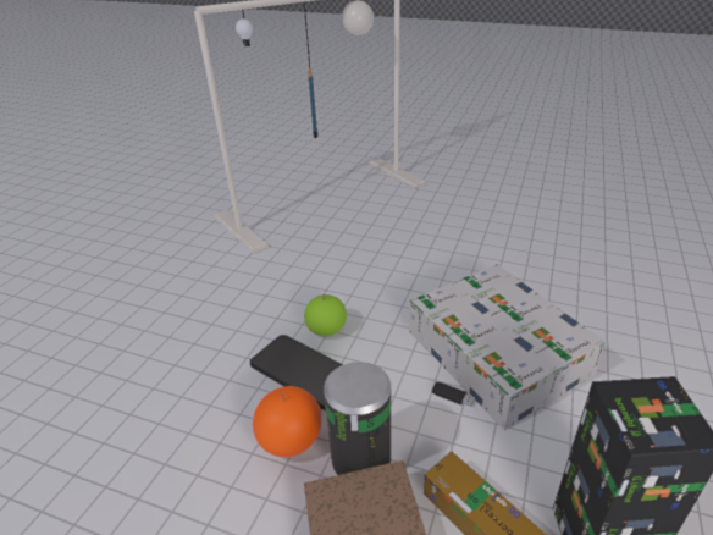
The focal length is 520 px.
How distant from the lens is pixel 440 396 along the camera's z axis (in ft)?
2.109

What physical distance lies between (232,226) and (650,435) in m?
0.776

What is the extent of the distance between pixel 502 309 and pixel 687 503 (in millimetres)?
318

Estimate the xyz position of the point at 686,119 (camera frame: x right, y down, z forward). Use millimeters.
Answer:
(926, -416, 1383)

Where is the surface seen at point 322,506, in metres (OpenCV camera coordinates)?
(-0.031, 0.226, 0.502)

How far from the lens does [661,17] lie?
2.246 m

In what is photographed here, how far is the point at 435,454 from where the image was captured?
0.580 meters

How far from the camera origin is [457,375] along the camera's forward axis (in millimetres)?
657

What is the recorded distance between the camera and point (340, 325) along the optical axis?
2.362 ft

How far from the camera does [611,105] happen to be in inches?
58.63

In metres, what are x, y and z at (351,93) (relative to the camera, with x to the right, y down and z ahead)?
(-0.017, -0.560, 1.646)

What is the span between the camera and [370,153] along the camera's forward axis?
1257 millimetres

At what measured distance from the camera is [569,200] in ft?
3.385

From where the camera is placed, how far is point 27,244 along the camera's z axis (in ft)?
3.188
